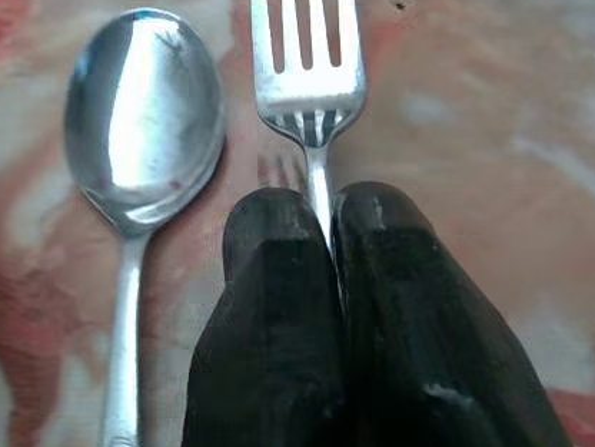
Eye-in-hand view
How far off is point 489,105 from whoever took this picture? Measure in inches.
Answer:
approx. 6.4 inches
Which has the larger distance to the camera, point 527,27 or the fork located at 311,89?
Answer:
point 527,27
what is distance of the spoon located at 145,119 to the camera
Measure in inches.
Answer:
approx. 5.2 inches
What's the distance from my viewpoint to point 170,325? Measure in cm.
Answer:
approx. 12.7 centimeters
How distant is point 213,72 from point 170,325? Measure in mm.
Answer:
approx. 65 millimeters
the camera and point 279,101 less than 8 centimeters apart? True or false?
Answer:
false
